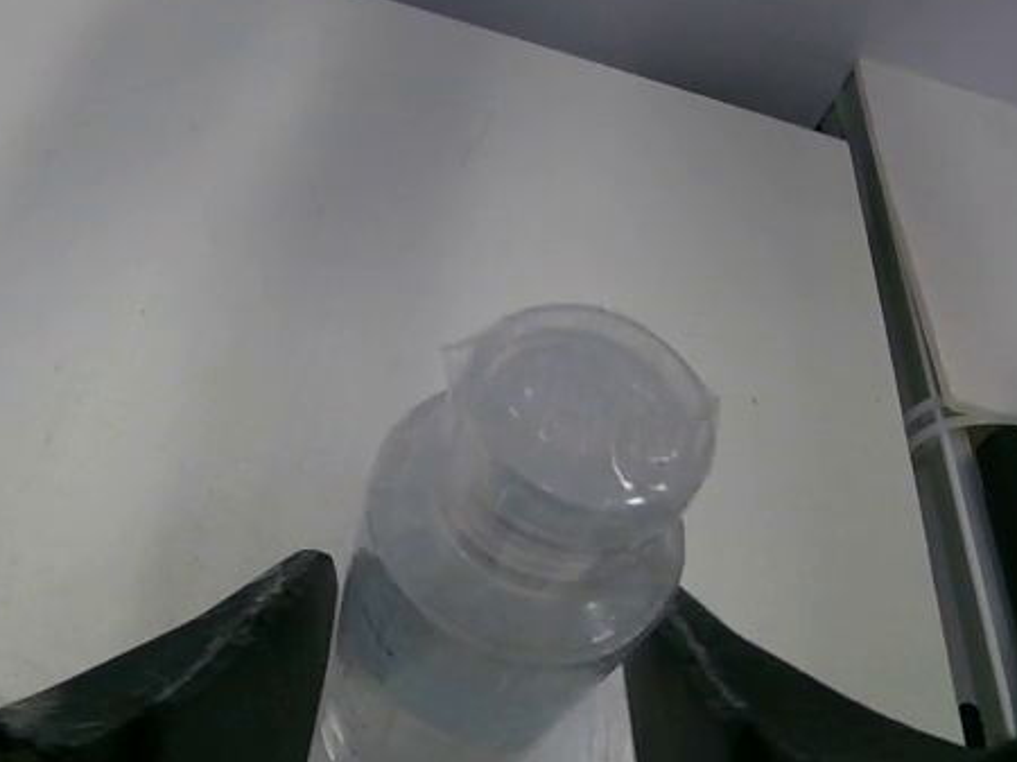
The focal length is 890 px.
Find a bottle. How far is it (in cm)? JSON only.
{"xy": [518, 552], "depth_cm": 9.4}
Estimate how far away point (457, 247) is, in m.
0.261
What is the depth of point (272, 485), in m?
0.205
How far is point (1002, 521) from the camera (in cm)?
25.1
